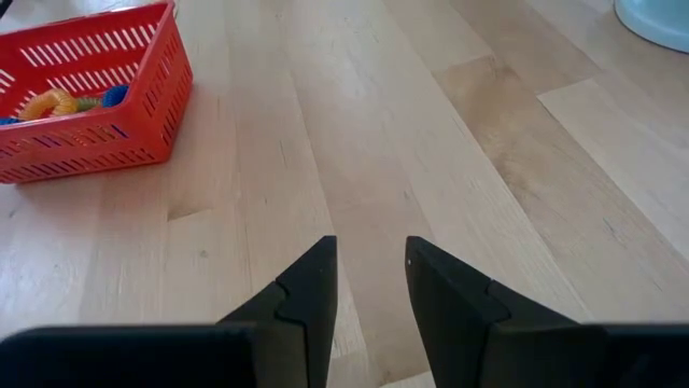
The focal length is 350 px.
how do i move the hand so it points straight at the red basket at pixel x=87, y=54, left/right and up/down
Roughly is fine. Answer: Left 8 in, then up 2 in
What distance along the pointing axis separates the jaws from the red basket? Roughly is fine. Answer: 7 in
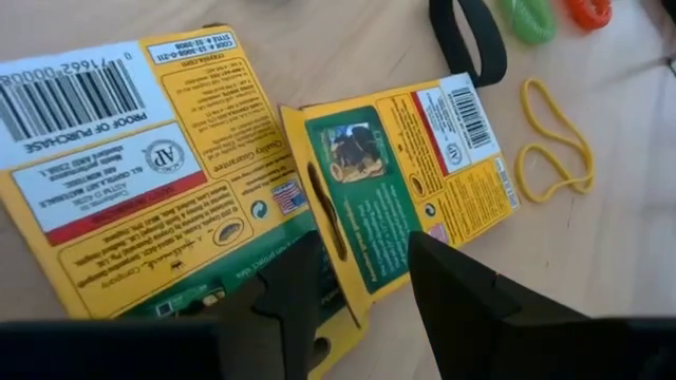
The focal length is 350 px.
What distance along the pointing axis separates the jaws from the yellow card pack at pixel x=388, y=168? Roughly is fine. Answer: 1 in
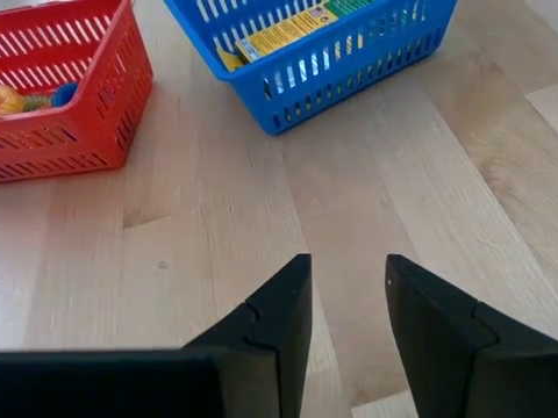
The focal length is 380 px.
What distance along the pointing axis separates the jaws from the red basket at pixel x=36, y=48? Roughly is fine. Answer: 7 in
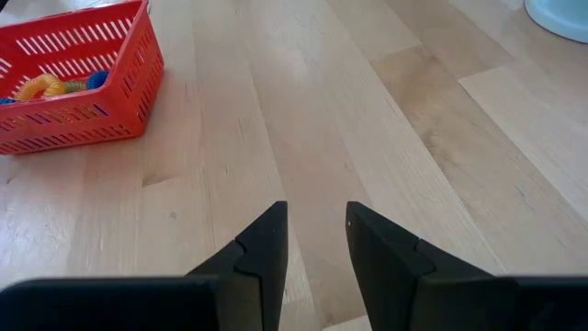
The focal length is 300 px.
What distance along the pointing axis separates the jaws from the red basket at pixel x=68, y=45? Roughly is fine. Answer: 7 in
